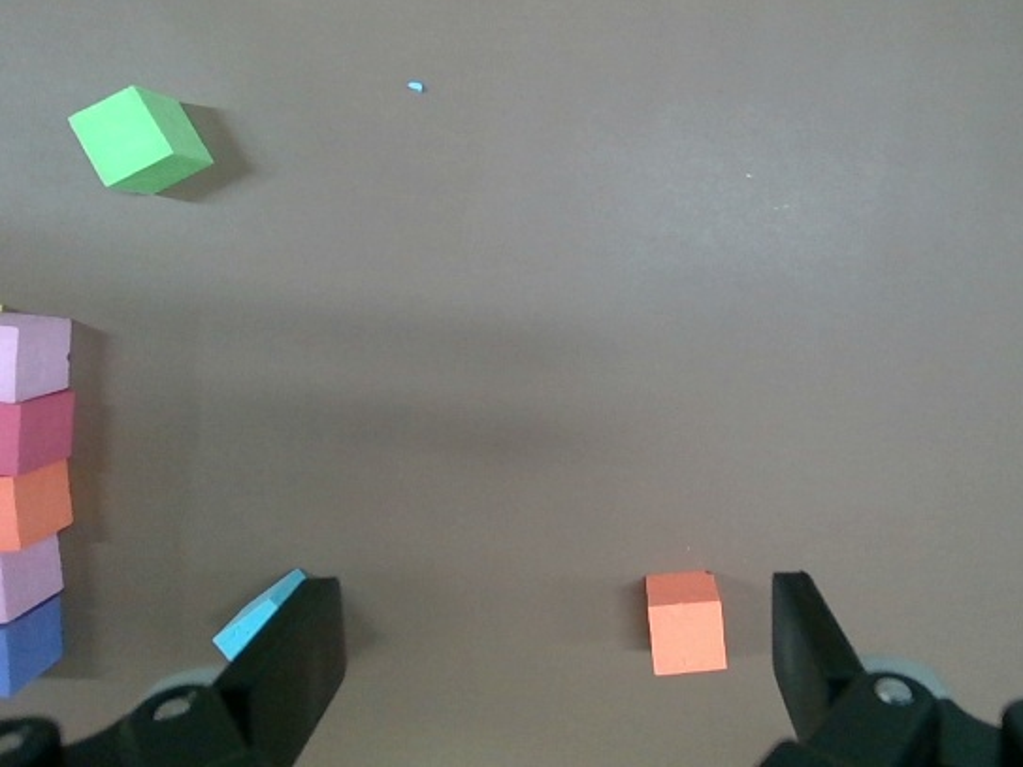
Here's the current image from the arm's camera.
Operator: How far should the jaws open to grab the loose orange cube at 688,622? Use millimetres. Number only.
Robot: 61
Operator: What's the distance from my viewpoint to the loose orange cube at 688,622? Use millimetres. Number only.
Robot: 588
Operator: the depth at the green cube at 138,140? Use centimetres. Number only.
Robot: 55.2
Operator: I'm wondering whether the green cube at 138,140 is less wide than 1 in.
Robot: no
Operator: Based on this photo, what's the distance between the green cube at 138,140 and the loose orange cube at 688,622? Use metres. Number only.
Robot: 0.572
